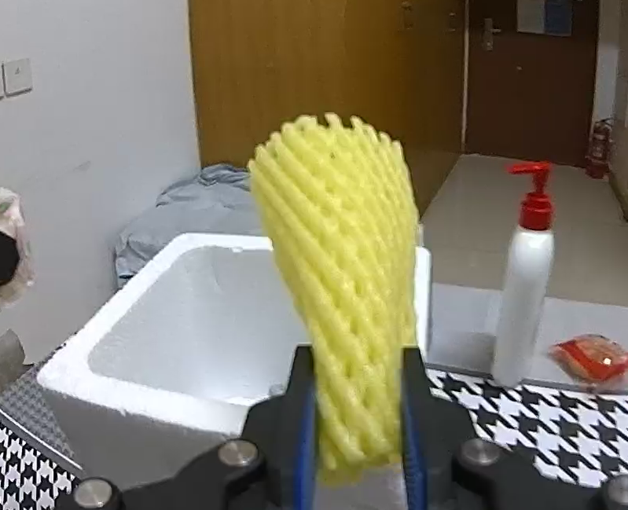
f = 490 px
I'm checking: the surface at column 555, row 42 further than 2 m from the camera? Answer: Yes.
